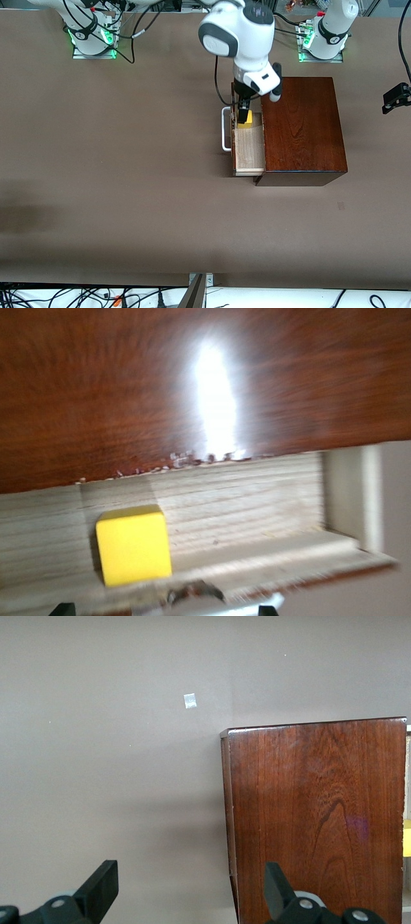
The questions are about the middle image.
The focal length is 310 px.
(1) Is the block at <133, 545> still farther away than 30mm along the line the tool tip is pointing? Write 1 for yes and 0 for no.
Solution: 1
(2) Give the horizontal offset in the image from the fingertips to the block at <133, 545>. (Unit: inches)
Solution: 1.2in to the left
